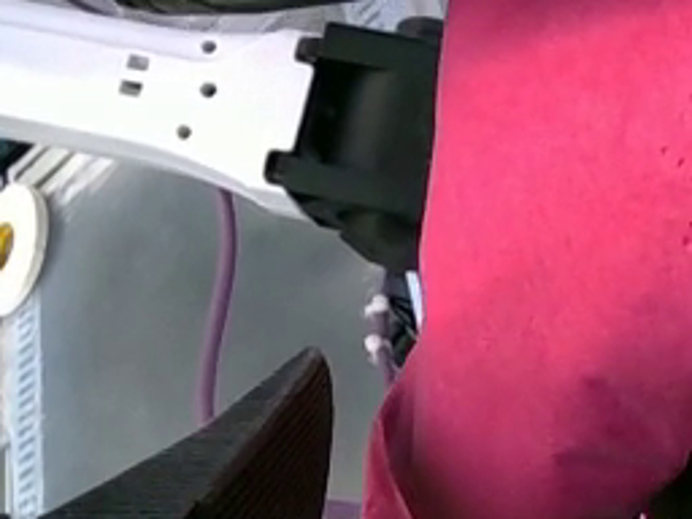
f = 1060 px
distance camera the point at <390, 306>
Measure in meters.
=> 0.546 m
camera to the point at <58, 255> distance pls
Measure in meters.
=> 0.822 m
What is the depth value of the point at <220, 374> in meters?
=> 0.640 m
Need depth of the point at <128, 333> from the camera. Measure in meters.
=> 0.721 m
